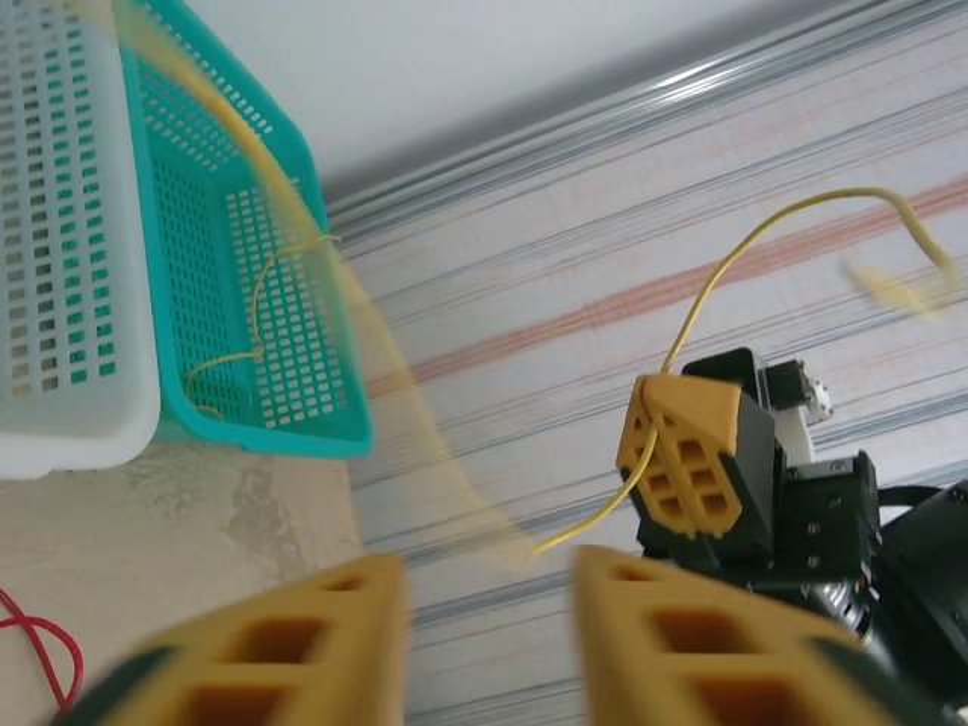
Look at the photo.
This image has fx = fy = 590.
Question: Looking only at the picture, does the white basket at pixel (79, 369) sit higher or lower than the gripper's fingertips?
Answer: higher

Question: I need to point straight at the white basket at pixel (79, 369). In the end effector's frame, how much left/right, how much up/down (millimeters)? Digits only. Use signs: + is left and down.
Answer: [+197, +58]

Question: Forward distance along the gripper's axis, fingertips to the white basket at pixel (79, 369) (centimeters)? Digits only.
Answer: 18.3

